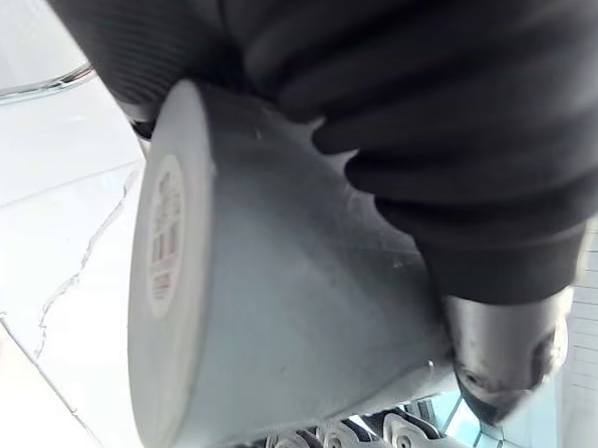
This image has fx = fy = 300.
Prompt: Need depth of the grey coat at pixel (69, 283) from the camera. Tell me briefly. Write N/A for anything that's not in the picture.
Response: N/A

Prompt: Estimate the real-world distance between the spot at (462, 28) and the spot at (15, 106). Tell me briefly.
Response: From the spot at (462, 28) to the spot at (15, 106) it is 64.9 cm.

